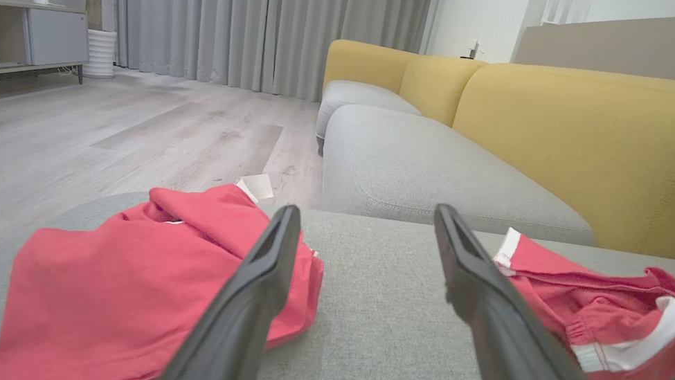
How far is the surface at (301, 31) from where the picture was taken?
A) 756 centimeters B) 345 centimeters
B)
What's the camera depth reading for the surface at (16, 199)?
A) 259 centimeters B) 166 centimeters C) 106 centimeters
C)
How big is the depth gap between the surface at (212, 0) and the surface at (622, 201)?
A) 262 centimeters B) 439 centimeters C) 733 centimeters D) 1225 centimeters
A)
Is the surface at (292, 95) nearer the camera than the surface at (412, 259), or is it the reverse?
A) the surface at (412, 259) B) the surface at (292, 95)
A)
